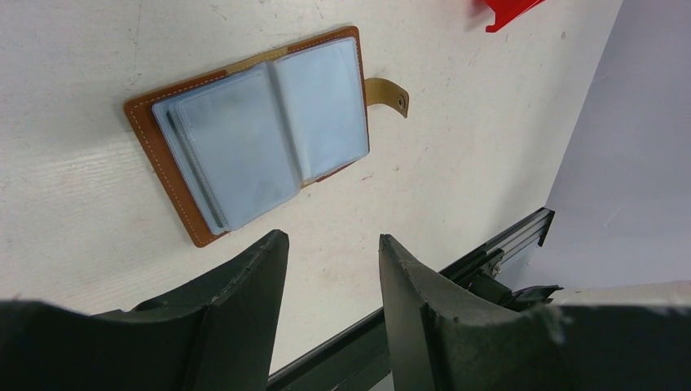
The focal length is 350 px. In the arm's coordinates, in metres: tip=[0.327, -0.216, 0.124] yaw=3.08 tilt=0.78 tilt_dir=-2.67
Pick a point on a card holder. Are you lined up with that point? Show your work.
Card holder: at (250, 129)
Where the gripper would land if lowered vertically: (228, 163)
Error right in the picture ≈ 0.017 m
Error up in the picture ≈ 0.018 m
Picture right, in the arm's axes = (cos(yaw), sin(yaw)) = (cos(3.08), sin(3.08)) = (-0.998, 0.062)
Picture up, in the arm's axes = (-sin(yaw), cos(yaw)) = (-0.062, -0.998)
Move = error right * picture right + error up * picture up = 0.017 * (-0.998, 0.062) + 0.018 * (-0.062, -0.998) = (-0.018, -0.017) m
Goal = tip + move = (0.327, -0.216) + (-0.018, -0.017) = (0.309, -0.233) m
Length of the move = sqrt((-0.018)^2 + (-0.017)^2) = 0.025 m
Lined up (within 0.02 m)? 0.025 >= 0.02, so no
